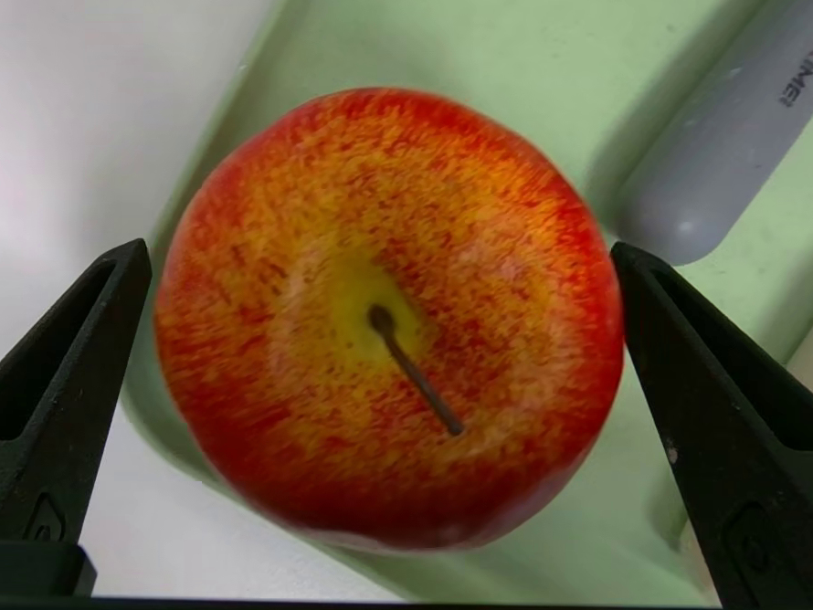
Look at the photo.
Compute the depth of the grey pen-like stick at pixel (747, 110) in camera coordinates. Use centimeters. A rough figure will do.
12 cm or so.
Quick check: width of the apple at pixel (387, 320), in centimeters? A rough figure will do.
Just about 7 cm.
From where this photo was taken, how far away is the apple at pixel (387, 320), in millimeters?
Looks like 88 mm.
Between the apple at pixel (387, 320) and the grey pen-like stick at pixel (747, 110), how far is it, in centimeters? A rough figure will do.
9 cm
